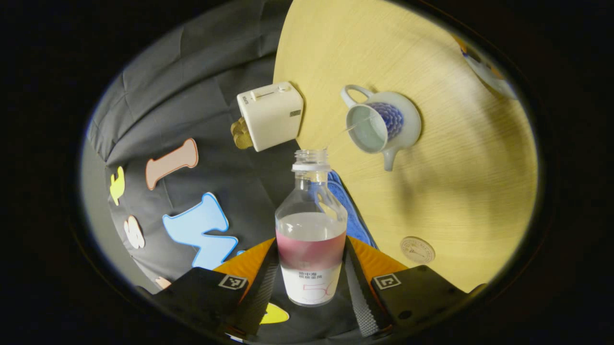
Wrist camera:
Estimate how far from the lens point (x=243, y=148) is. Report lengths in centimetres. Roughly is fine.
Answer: It's roughly 48 cm from the lens.
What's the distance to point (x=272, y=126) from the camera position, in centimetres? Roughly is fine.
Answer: Roughly 41 cm from the viewpoint.
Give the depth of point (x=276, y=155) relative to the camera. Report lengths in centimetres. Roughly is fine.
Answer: About 58 cm.
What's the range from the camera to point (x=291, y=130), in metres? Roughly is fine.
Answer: 0.49 m.
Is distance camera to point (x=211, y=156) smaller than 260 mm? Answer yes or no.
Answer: no
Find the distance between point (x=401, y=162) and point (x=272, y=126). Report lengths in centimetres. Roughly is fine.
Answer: Around 35 cm.
